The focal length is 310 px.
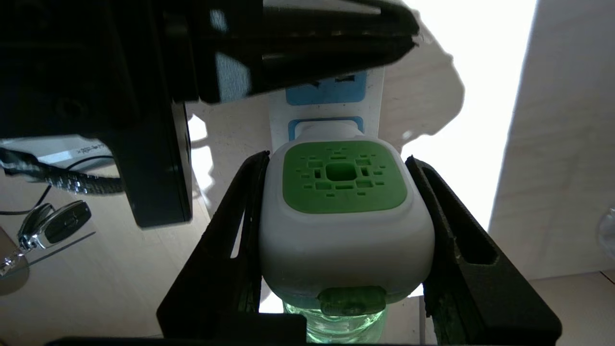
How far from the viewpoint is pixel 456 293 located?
7.0cm

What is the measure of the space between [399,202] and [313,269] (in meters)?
0.028

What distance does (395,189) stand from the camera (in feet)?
0.274

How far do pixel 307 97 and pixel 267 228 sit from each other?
0.073m

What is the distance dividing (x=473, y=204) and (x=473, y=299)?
0.145m

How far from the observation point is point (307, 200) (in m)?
0.081

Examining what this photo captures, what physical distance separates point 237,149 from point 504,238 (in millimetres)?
184

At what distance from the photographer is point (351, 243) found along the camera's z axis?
75mm

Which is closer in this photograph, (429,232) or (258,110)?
(429,232)

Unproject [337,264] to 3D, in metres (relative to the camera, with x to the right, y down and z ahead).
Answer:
(0.007, 0.022, 0.075)

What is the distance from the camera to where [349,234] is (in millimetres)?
76

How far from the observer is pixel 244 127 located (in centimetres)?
17.2

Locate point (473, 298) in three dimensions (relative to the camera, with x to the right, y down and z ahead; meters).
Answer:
(0.034, 0.025, 0.063)

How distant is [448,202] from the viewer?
9.1 cm

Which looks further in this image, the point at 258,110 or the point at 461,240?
the point at 258,110

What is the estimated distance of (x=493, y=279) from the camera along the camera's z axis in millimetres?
67

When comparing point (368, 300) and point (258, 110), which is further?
point (258, 110)

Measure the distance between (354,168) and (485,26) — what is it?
0.339ft

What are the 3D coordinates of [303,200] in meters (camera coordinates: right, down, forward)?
(-0.001, 0.007, 0.082)

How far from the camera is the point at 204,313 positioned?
6.1cm
